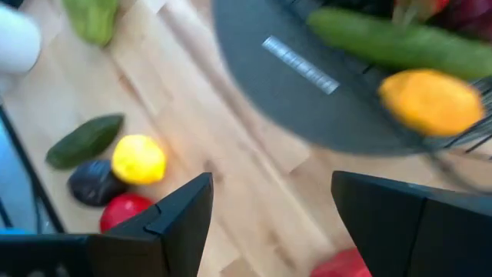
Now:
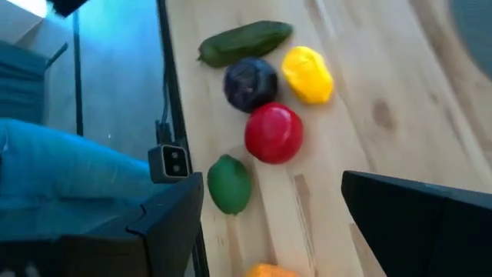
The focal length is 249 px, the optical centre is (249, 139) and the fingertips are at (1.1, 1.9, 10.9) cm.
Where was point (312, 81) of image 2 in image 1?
[137, 170]
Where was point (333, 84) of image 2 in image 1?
[166, 157]
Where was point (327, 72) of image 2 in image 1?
[158, 150]
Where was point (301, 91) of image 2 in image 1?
[134, 180]
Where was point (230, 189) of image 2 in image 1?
out of view
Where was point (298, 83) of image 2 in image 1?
[128, 175]
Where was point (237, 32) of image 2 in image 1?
[74, 136]
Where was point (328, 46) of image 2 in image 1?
[155, 123]
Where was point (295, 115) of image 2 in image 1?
[139, 201]
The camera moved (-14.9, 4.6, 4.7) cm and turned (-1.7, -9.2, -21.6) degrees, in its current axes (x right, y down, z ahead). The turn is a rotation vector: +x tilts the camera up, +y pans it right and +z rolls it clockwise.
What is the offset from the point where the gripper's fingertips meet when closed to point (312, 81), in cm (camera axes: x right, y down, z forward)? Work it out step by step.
In image 1: (137, 170)
Lens distortion: small
With the camera's turn undone = (137, 170) rotated by (1.7, 9.2, 21.6) degrees = (180, 127)
Parallax in x = 180 - 312 = -132 px
Pixels from centre = 180 - 249 = -69 px
Depth = (focal length * move right - pixels from centre * move ahead) / parallax = (249 * (-14.9) - (-69) * 4.7) / (-132) = (-3710.1 - (-324.3)) / (-132) = -3385.8 / (-132) = 25.7 cm
Right of the camera = (x - centre x) * depth / focal length = (312 - 249) * 25.7 / 249 = 6.5 cm
Down from the camera = (y - centre y) * depth / focal length = (81 - 139) * 25.7 / 249 = -6.0 cm
Offset = (right, down, depth) - fingertips = (6.5, -6.0, 25.7) - (1.1, 1.9, 10.9) = (5.4, -7.9, 14.8) cm
Between the fingers? no
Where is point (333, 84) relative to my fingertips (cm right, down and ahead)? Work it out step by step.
In image 1: (166, 157)
Lens distortion: small
With the camera's turn undone = (166, 157) rotated by (1.7, 9.2, 21.6) degrees = (208, 126)
Parallax in x = 208 - 333 = -125 px
Pixels from centre = 208 - 249 = -41 px
Depth = (focal length * move right - pixels from centre * move ahead) / parallax = (249 * (-14.9) - (-41) * 4.7) / (-125) = (-3710.1 - (-192.7)) / (-125) = -3517.4 / (-125) = 28.1 cm
Right of the camera = (x - centre x) * depth / focal length = (333 - 249) * 28.1 / 249 = 9.5 cm
Down from the camera = (y - centre y) * depth / focal length = (84 - 139) * 28.1 / 249 = -6.2 cm
Offset = (right, down, depth) - fingertips = (9.5, -6.2, 28.1) - (1.1, 1.9, 10.9) = (8.4, -8.1, 17.2) cm
Between the fingers? no
